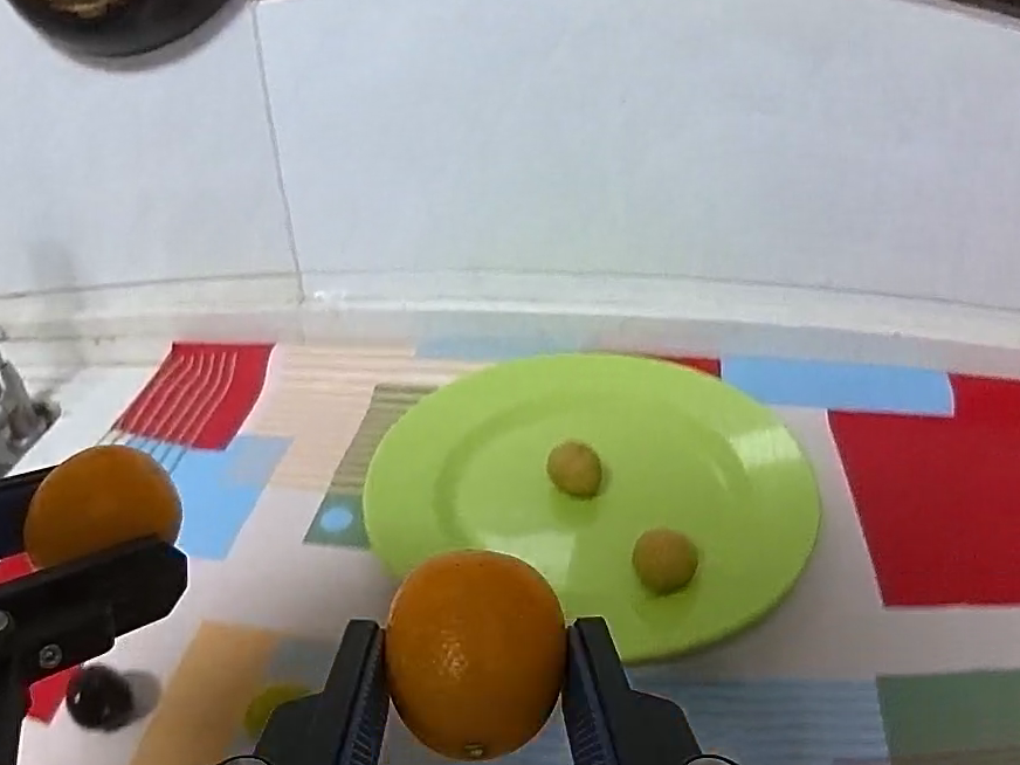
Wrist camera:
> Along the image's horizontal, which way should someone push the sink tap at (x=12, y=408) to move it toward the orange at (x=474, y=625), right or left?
Right
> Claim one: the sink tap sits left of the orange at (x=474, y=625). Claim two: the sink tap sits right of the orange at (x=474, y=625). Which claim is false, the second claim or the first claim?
The second claim
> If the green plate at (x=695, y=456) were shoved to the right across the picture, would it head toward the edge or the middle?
The edge
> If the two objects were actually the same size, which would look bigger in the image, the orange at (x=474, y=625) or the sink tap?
The orange
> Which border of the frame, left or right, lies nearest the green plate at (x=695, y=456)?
Right
